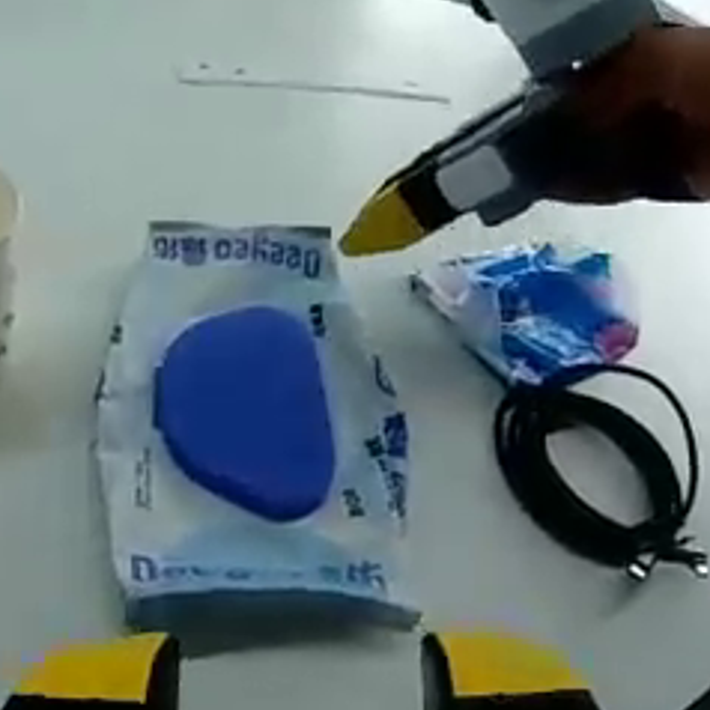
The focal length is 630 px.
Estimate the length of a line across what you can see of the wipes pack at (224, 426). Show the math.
True size ~ 13.2 cm
Opposite edges: (99, 431), (403, 421)
Size in pixels = sqrt((403 - 99)**2 + (431 - 421)**2) = 304 px
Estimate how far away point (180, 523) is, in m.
0.22
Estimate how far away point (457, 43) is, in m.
0.85
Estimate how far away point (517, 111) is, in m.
0.24
